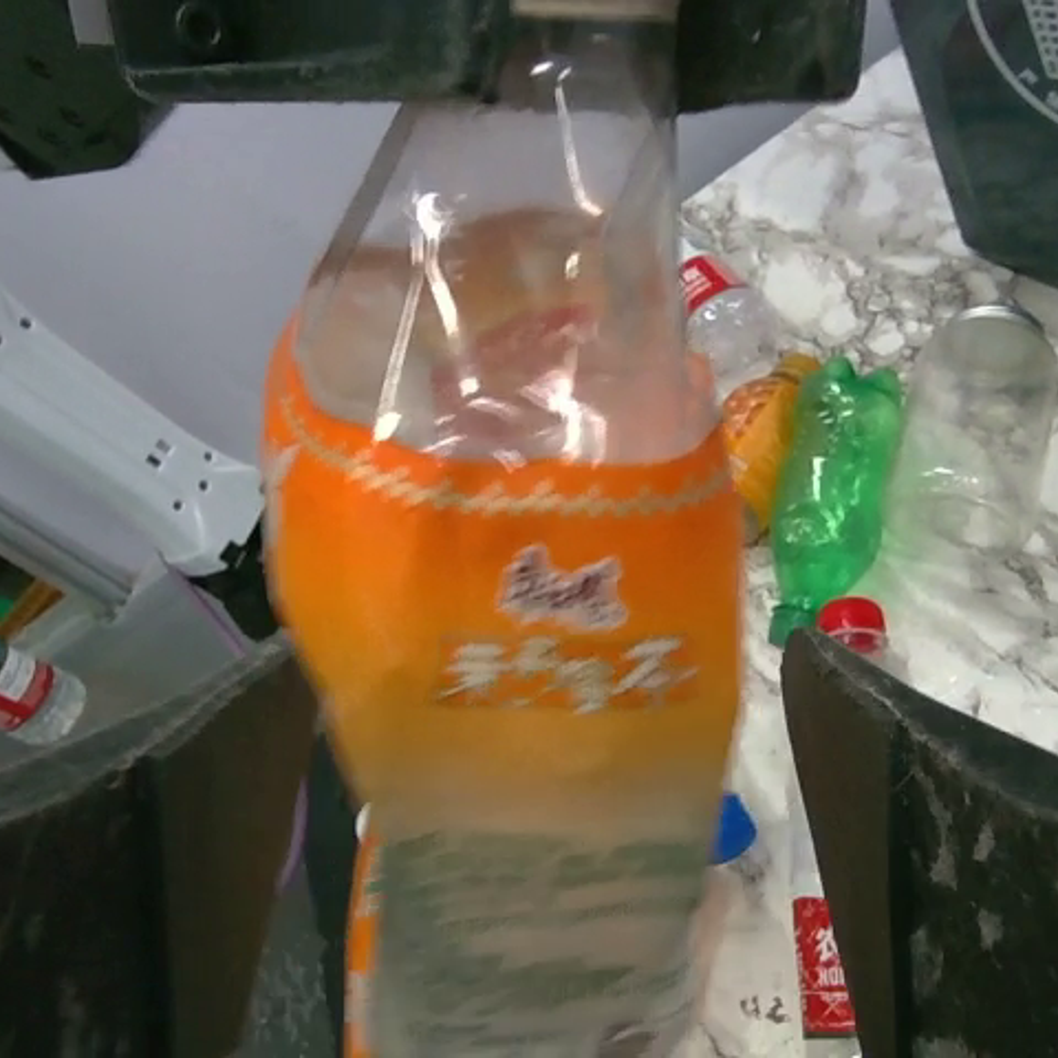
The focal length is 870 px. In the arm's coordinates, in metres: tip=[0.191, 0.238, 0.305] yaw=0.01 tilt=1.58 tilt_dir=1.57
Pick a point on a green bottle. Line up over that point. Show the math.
Green bottle: pixel (829, 505)
Going straight down, the gripper lands at: (897, 1005)
Gap right in the image ≈ 0.028 m, ignoring height (the point only appears left of the landing spot because of the viewpoint)
Gap up in the image ≈ 0.218 m
Image right, in the arm's axes = (cos(yaw), sin(yaw)) = (cos(0.01), sin(0.01)) = (1.000, 0.010)
Image up, in the arm's axes = (-sin(yaw), cos(yaw)) = (-0.010, 1.000)
Move = gap right × image right + gap up × image up = 0.028 × (1.000, 0.010) + 0.218 × (-0.010, 1.000) = (0.026, 0.218) m
Target = tip + move = (0.191, 0.238) + (0.026, 0.218) = (0.217, 0.456) m
Length of the move = √(0.026² + 0.218²) = 0.220 m
Lined up to begin with (within 0.02 m)? 0.220 ≥ 0.02, so no
